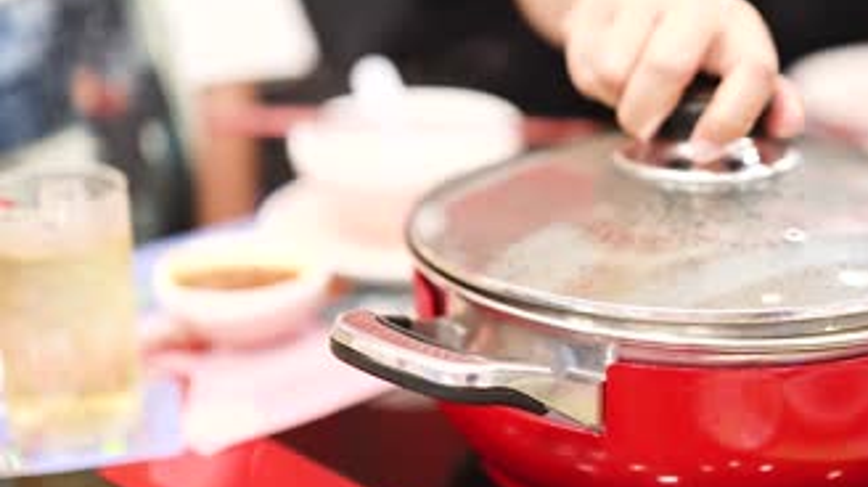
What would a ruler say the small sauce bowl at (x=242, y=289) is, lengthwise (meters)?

0.08 m

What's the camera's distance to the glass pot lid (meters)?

1.03 m

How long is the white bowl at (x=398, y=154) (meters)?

0.12 m

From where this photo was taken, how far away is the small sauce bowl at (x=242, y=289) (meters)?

1.20 m

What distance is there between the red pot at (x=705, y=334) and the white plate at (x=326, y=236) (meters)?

0.40 m

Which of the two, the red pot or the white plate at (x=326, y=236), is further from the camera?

the white plate

